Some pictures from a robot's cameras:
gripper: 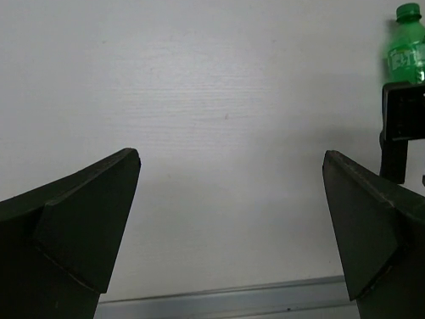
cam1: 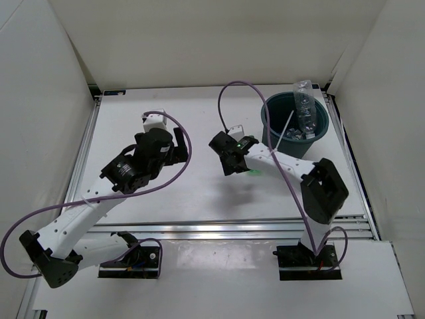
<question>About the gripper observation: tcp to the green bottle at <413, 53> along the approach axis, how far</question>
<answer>9.8 inches</answer>
